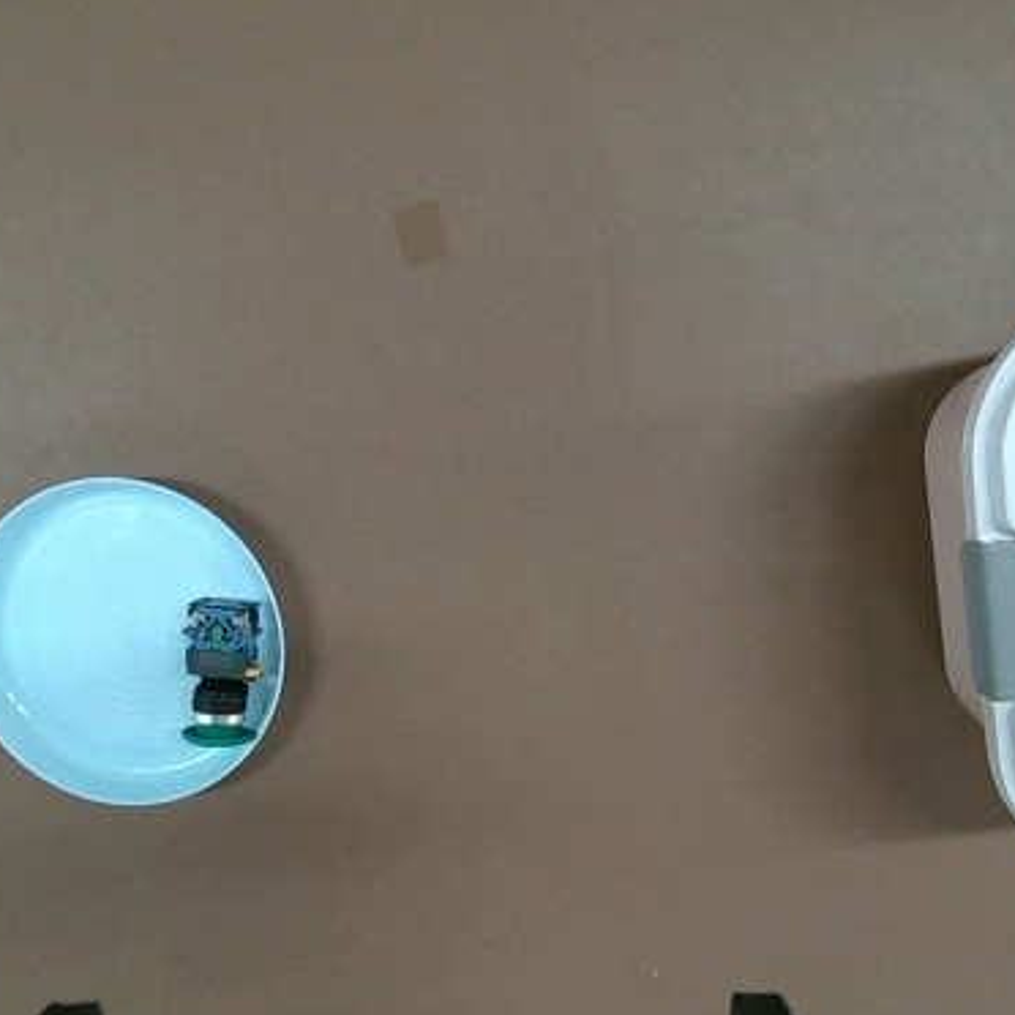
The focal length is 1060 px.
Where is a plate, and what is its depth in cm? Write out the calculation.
Location: (80, 585)
Edges: (121, 478), (121, 803)
Apparent size = 803 - 478 = 325 px
Real size ~ 18.4 cm
Depth = focal length * real size / apparent size = 1060 * 18.4 / 325 = 60.0 cm
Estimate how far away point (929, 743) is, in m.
0.581
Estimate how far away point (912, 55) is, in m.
0.519
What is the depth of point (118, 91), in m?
0.545
